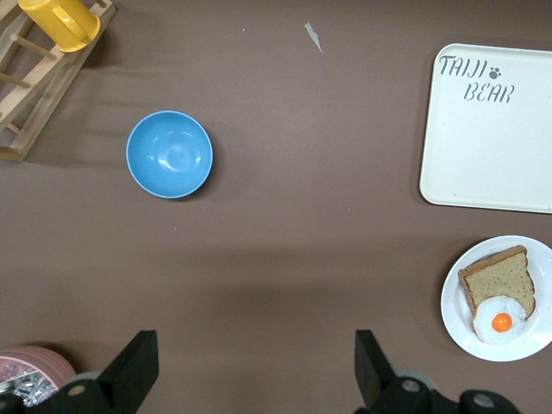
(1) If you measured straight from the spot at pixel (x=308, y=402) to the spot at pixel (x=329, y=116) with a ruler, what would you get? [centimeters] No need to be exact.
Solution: 52 cm
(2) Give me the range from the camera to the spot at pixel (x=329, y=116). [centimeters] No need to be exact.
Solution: 57 cm
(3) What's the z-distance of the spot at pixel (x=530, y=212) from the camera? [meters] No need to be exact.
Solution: 0.58 m
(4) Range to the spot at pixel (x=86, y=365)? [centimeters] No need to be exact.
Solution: 61 cm
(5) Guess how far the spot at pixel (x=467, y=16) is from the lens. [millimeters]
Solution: 548 mm
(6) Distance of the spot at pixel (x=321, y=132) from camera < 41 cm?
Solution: no
